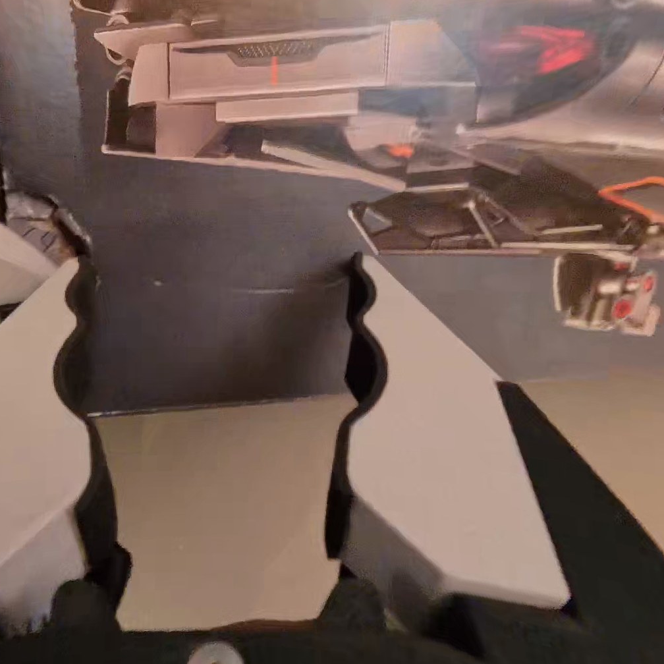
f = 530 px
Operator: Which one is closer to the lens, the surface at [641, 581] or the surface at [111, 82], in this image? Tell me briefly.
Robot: Looks like the surface at [641, 581].
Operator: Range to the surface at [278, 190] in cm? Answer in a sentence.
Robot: I'd say 14.5 centimeters.
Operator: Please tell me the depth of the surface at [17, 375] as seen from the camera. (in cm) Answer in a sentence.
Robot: Its depth is about 8.1 centimeters.
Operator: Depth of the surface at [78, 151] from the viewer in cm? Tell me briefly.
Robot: About 12.4 centimeters from the camera.
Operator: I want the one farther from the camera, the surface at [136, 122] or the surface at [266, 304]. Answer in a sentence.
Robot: The surface at [266, 304] is further.
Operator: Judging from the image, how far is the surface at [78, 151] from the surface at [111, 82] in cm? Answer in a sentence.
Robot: My estimate is 1.9 centimeters.
